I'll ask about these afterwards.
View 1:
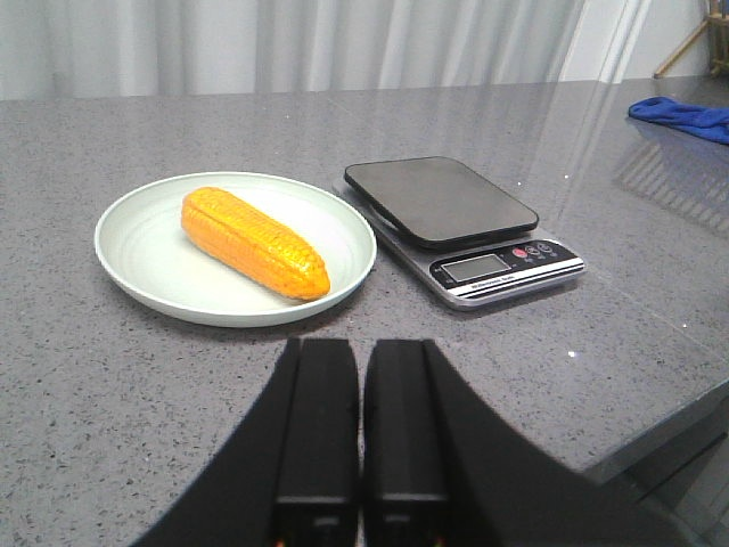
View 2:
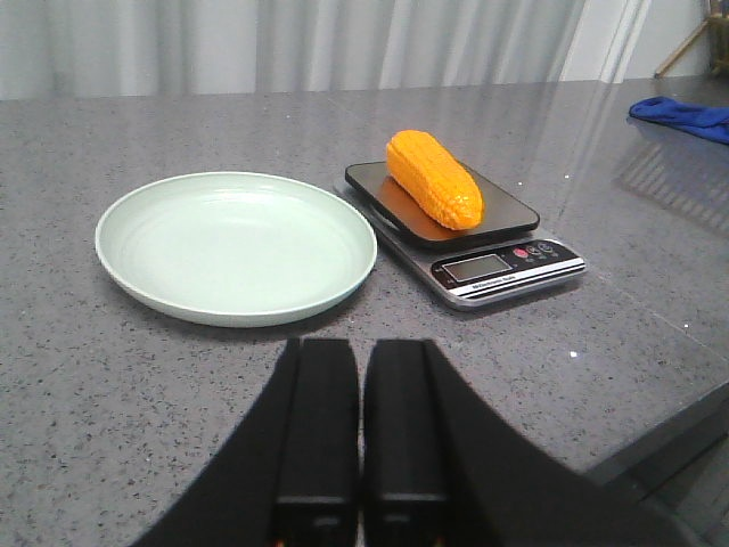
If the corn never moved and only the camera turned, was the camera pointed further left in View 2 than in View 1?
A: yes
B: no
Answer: A: yes
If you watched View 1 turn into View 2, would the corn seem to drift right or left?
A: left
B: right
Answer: B: right
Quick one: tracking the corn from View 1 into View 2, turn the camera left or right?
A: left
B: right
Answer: B: right
